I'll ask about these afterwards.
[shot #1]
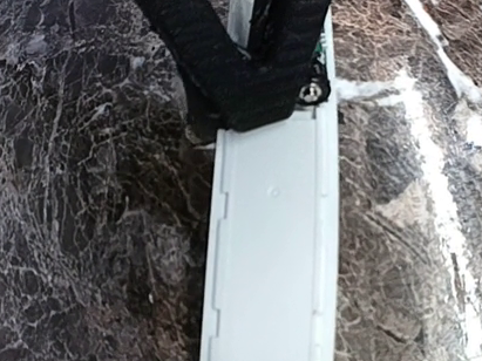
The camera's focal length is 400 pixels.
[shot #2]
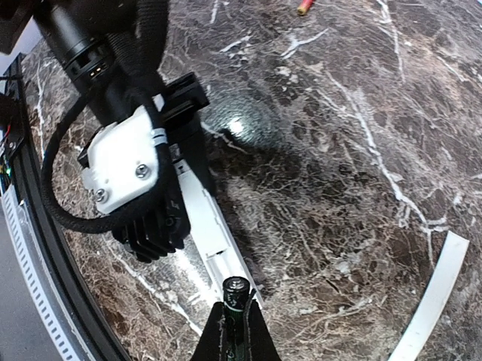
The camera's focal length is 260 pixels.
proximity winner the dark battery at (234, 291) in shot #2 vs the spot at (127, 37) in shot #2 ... The dark battery at (234, 291) in shot #2.
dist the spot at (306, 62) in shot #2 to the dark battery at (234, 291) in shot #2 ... 24.6 centimetres.
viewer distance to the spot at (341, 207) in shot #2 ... 21.5 centimetres.
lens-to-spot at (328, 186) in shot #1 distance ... 9.1 centimetres.
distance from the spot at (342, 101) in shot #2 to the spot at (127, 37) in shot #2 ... 19.9 centimetres.
